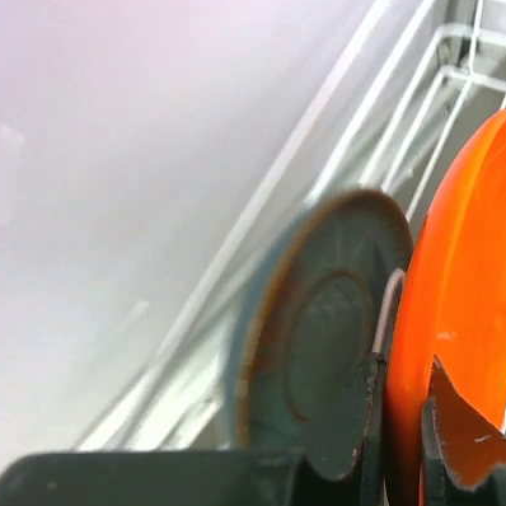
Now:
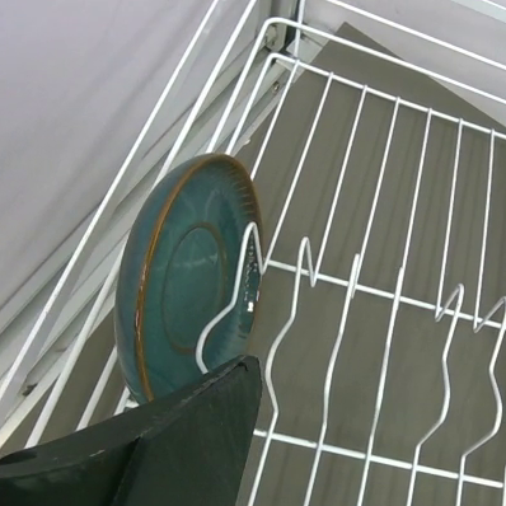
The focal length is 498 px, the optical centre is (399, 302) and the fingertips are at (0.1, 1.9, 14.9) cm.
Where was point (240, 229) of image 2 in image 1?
[387, 276]
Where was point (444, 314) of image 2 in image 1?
out of view
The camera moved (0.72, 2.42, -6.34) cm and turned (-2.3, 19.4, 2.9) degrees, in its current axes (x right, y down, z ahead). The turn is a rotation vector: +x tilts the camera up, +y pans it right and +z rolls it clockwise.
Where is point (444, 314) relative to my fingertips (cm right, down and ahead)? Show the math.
Match in image 1: out of view, so can't triangulate
Depth ≈ 37.2 cm
Right of the camera = (x − centre x) × depth ÷ focal length = (444 − 399) × 37.2 ÷ 498 = 3.4 cm
Down from the camera = (y − centre y) × depth ÷ focal length = (314 − 302) × 37.2 ÷ 498 = 0.9 cm
From the fingertips = (right, down, depth) − fingertips = (3.4, 0.9, 37.2) − (0.1, 1.9, 14.9) = (3.3, -1.0, 22.3) cm
Is that point where the fingertips would close? no
